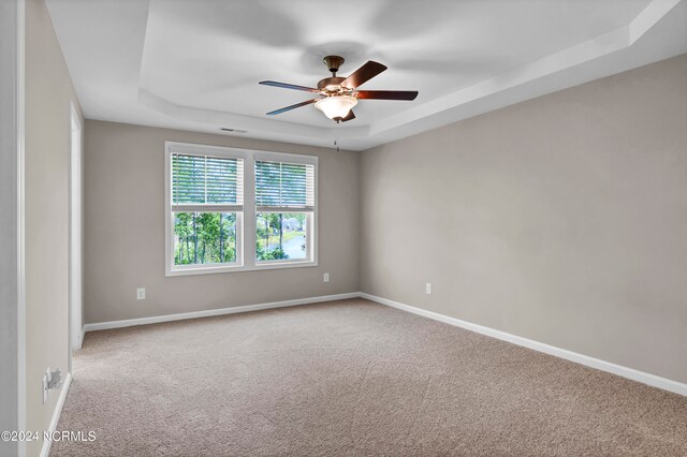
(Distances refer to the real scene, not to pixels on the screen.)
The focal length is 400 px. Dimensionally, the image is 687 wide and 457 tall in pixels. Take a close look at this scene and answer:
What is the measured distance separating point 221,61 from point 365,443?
2941 mm

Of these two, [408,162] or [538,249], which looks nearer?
[538,249]

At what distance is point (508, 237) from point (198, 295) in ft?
12.1

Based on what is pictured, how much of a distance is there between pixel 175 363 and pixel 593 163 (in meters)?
3.87

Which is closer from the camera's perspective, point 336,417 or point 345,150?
point 336,417

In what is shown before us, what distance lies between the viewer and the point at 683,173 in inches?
109

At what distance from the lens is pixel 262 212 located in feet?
18.0

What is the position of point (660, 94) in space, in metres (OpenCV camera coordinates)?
(2.29, -0.97, 2.88)

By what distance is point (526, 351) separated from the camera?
369 centimetres

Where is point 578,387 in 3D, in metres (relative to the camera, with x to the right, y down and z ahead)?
(1.70, 1.15, 2.89)

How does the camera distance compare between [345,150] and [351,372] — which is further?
[345,150]

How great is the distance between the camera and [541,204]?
369 cm

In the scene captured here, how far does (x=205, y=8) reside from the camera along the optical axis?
7.89 feet

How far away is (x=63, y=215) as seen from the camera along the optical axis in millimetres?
2695

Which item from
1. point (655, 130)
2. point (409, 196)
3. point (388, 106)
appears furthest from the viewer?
point (409, 196)

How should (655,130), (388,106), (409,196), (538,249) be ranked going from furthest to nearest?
(409,196), (388,106), (538,249), (655,130)

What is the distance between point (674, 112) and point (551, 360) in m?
2.13

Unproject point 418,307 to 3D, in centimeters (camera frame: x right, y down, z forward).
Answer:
(96, 102, 514)

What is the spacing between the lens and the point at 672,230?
9.30 ft

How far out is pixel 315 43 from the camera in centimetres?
290

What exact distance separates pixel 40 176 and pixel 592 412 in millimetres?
3432

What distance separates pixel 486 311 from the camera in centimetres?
423

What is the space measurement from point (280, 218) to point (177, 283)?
63.7 inches
